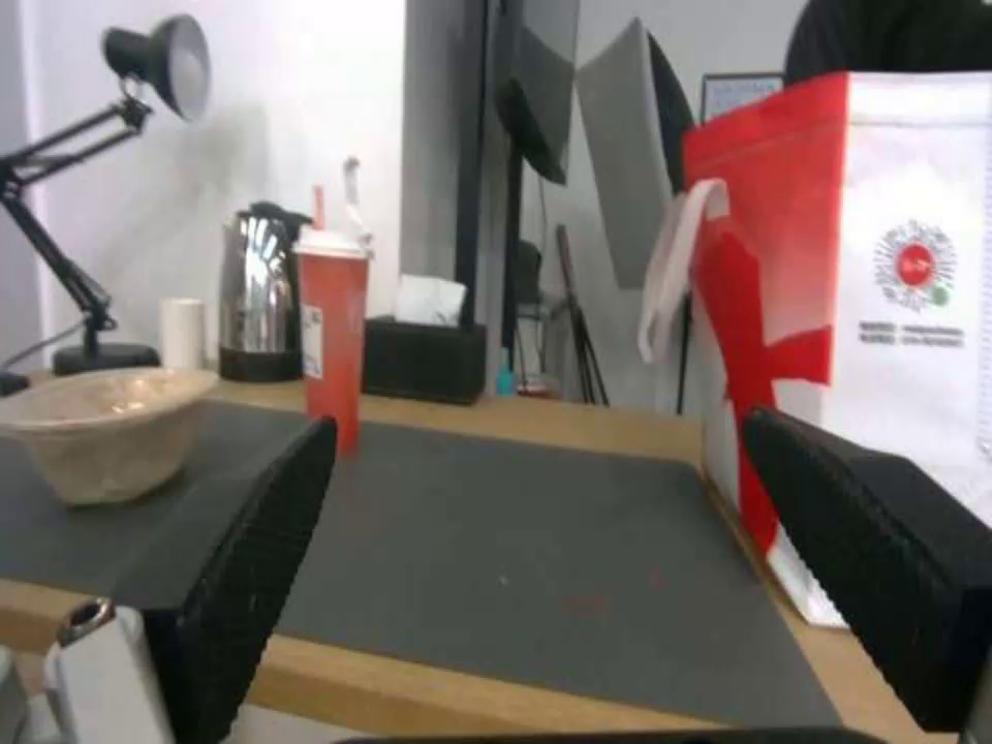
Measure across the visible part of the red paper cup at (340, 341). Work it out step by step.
Real size ≈ 6.5 cm
Opposite edges: (303, 341), (363, 341)
Size in pixels = 363 − 303 = 60 px
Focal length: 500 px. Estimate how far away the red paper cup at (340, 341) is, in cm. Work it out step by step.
Distance = focal length × real size / size in pixels = 500 × 6.5 / 60 = 54.2 cm
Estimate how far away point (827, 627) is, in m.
0.354
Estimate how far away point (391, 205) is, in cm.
94.5
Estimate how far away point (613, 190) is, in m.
1.995
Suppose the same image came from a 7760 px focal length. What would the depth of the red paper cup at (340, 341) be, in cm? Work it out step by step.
Distance = focal length × real size / size in pixels = 7760 × 6.5 / 60 = 840.7 cm
